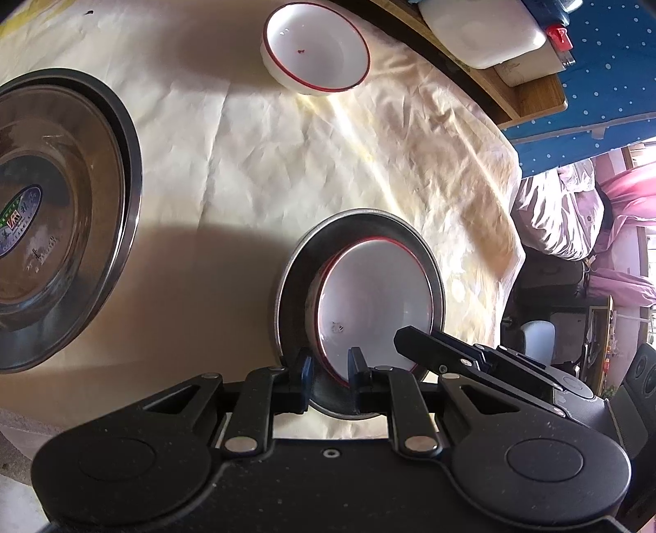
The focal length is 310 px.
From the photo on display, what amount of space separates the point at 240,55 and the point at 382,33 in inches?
5.70

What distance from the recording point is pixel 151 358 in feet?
0.504

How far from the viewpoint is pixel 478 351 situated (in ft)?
0.578

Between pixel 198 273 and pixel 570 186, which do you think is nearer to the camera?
pixel 198 273

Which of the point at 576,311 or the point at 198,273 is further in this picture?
the point at 576,311

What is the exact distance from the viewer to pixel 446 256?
0.969ft

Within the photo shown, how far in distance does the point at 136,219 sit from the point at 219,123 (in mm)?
89

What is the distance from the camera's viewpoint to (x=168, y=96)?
0.154 meters

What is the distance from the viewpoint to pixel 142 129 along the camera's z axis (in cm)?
14.8

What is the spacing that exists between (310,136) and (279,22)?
104mm

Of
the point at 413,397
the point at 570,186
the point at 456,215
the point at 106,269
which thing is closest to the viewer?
the point at 413,397

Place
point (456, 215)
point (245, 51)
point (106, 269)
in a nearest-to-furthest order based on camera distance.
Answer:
point (106, 269) → point (245, 51) → point (456, 215)

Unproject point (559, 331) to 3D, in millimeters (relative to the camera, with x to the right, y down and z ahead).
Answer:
(1619, 353, 1726)

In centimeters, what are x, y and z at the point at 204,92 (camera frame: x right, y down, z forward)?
(-8.6, -12.8, 16.7)

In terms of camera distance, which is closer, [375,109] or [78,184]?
[78,184]

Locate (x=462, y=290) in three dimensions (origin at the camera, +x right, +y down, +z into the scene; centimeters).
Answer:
(14.0, 0.9, 30.9)

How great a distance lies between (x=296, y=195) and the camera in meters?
0.206

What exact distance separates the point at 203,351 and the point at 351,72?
233mm

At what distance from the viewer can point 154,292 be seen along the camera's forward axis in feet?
0.516

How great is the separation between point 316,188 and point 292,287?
0.091 m

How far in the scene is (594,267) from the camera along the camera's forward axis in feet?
4.867

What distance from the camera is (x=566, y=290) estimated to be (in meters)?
1.571

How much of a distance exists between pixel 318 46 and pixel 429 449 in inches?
10.73
